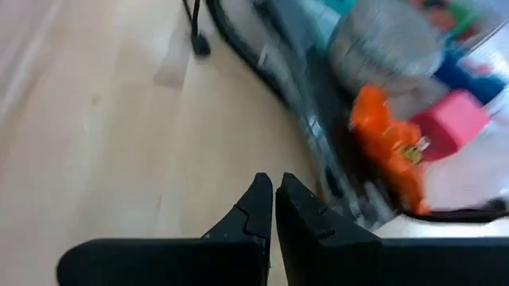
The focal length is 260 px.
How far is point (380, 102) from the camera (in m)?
0.139
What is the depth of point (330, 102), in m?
0.156
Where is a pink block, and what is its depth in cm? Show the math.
Location: (453, 120)
Endpoints: (434, 104), (462, 146)
Size in the image = √((462 − 434)² + (146 − 104)²) = 50 px
True size ≈ 3.1 cm
Depth = focal length × true size ÷ size in the image = 260 × 3.1 ÷ 50 = 16.1 cm
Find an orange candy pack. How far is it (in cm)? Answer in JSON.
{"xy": [387, 136], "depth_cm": 13.4}
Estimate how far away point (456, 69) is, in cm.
18.1
